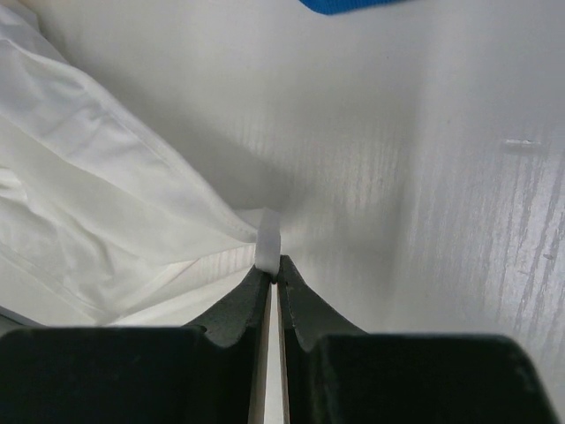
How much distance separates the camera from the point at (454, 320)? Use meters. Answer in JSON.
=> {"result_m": 0.155}
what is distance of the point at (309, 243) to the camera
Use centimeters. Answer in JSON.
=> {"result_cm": 18.0}
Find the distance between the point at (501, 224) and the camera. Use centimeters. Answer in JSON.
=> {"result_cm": 14.3}
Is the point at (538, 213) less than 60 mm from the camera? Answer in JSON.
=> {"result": false}
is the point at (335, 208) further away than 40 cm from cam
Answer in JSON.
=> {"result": false}
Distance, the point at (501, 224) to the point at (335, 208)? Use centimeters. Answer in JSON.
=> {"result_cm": 7.2}
